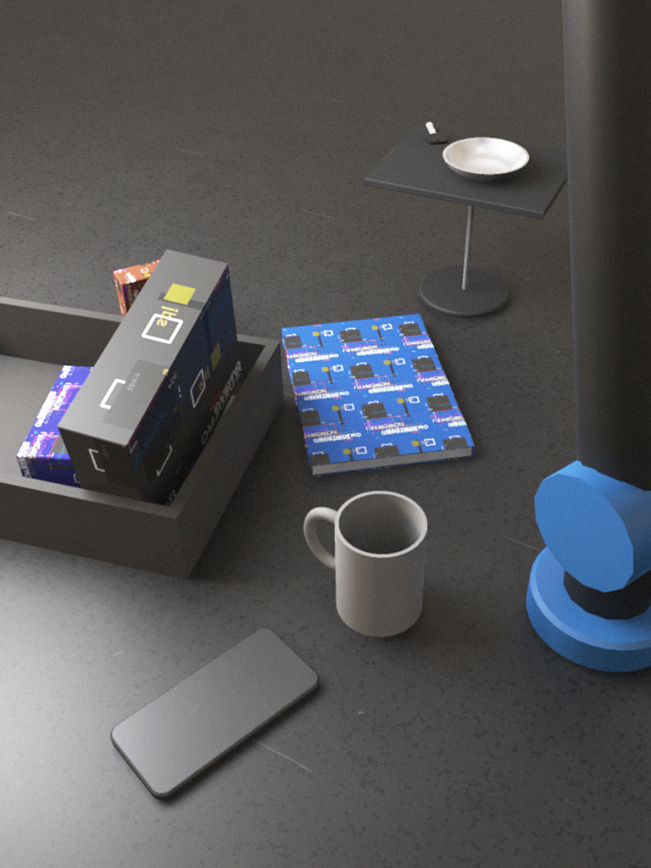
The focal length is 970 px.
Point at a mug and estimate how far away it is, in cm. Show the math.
Pixel: (370, 578)
Edge pixels: (356, 496), (398, 632)
Apparent size = √((398 − 356)² + (632 − 496)²) = 142 px
Physical size ≈ 11.5 cm
Depth = focal length × physical size / apparent size = 970 × 11.5 / 142 = 78.6 cm
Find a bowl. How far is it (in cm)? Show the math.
Pixel: (485, 158)
Edge pixels: (444, 159), (527, 159)
Apparent size = 527 − 444 = 83 px
Physical size ≈ 8.8 cm
Depth = focal length × physical size / apparent size = 970 × 8.8 / 83 = 102.8 cm
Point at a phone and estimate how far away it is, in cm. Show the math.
Pixel: (213, 712)
Edge pixels: (132, 769), (293, 651)
Apparent size = √((293 − 132)² + (769 − 651)²) = 200 px
Physical size ≈ 15.0 cm
Depth = focal length × physical size / apparent size = 970 × 15.0 / 200 = 72.8 cm
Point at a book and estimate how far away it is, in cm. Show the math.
Pixel: (373, 396)
Edge pixels: (296, 402), (449, 384)
Apparent size = √((449 − 296)² + (402 − 384)²) = 154 px
Physical size ≈ 16.2 cm
Depth = focal length × physical size / apparent size = 970 × 16.2 / 154 = 102.0 cm
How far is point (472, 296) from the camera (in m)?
1.150
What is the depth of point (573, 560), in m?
0.712
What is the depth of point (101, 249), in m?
1.269
